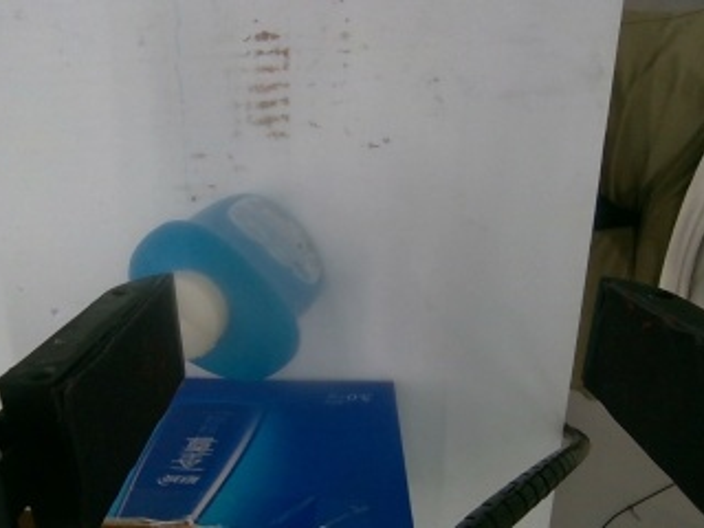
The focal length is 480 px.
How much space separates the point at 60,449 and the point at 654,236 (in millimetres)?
512

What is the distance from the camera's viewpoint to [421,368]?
378mm

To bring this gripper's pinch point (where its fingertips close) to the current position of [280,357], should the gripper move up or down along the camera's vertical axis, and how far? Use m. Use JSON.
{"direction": "down", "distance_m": 0.036}

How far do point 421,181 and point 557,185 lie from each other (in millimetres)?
97

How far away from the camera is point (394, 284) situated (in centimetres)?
36.4

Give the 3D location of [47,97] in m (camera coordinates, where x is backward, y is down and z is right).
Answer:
(-0.339, -0.122, -0.224)

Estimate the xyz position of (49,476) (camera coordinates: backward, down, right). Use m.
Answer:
(-0.061, 0.028, -0.040)

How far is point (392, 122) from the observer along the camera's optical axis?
0.34 meters

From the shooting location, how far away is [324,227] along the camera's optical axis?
35.6cm

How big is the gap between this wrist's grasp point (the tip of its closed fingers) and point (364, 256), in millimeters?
248

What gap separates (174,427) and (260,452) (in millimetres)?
67

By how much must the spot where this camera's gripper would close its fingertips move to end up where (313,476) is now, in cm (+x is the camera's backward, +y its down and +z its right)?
(-15.0, 11.1, -2.7)

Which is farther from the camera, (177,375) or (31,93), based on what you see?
(31,93)

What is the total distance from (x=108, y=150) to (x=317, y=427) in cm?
25.2

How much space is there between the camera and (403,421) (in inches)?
15.22

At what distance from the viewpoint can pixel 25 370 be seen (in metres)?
0.06

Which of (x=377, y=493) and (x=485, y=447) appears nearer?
(x=377, y=493)

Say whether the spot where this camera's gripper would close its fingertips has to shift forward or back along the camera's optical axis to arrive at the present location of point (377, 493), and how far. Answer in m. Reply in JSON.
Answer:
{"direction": "forward", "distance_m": 0.137}

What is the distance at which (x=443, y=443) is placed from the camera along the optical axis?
390mm

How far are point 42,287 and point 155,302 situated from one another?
35.4 centimetres

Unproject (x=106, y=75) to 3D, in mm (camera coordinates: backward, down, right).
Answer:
(-335, -136, -177)

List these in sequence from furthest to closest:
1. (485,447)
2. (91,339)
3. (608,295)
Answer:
1. (485,447)
2. (608,295)
3. (91,339)

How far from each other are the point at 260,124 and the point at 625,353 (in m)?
0.30

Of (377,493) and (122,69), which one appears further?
(122,69)

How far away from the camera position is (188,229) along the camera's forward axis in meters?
0.20

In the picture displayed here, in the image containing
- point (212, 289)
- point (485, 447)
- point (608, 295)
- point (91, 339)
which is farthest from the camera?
point (485, 447)

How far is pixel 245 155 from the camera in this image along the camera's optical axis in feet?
1.13
